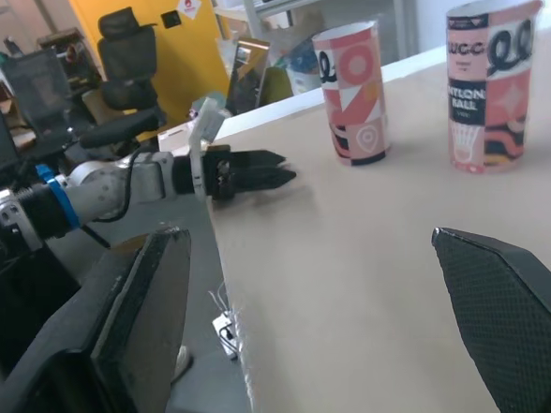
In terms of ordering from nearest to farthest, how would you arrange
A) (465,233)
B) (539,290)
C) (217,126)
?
(539,290) → (465,233) → (217,126)

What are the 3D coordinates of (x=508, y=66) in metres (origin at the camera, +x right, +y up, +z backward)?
(0.187, 0.113, -0.290)

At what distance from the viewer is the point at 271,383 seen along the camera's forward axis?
8.89 inches

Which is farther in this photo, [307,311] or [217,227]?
[217,227]

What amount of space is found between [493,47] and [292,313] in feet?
0.855

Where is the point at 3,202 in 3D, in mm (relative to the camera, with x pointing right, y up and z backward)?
(-264, 4, -352)

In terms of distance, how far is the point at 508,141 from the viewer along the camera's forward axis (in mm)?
323

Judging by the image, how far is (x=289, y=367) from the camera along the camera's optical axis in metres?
0.232

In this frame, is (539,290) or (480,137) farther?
(480,137)

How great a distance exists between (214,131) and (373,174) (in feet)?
0.582

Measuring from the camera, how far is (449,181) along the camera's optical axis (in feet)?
1.171

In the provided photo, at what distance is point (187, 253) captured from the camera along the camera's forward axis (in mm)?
98

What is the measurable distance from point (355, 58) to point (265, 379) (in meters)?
0.299

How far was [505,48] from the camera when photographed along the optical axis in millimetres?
284

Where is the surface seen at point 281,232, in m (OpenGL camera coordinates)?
(0.006, -0.025, -0.355)

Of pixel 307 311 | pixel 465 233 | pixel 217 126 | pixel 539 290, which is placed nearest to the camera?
pixel 539 290

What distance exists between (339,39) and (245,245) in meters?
0.216

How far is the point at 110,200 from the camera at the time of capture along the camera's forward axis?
404 millimetres

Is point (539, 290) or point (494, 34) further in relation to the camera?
point (494, 34)

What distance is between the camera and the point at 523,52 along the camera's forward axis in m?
0.285

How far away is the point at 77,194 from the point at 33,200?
0.040 m

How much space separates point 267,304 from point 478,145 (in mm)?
242

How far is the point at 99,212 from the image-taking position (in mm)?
403
